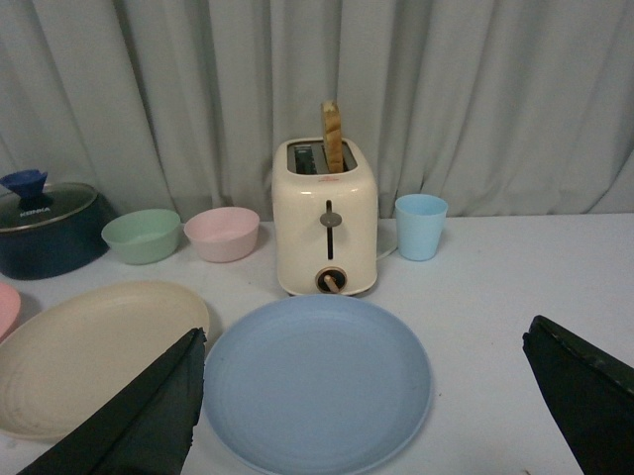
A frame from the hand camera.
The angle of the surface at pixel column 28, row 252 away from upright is 5 degrees.
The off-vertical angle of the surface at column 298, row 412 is 90 degrees.
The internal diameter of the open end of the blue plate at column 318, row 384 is 8.1 inches.
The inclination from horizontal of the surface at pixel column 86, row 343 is 1 degree.
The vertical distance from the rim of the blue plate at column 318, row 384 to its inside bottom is 0.8 inches.
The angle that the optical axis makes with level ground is 29 degrees.
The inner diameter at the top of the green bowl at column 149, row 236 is 4.5 inches.
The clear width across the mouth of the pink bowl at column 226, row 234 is 4.3 inches.
